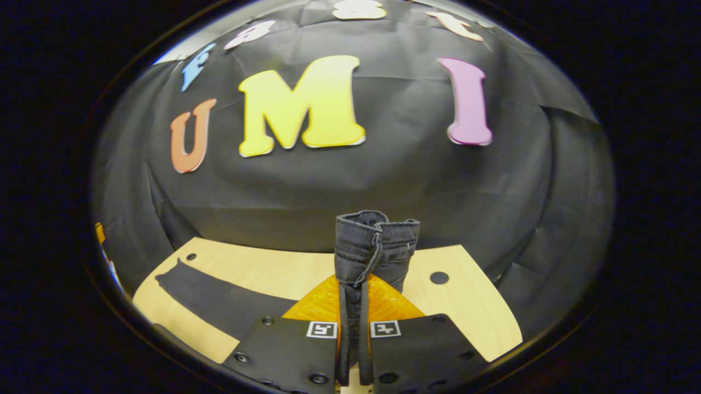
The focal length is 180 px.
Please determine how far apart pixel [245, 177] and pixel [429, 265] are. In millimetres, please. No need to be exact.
roughly 629 millimeters
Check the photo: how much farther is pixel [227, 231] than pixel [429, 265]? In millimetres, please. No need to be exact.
roughly 174 millimeters
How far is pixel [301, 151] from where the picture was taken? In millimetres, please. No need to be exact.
roughly 450 millimeters
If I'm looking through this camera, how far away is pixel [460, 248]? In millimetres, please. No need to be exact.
roughly 466 millimeters
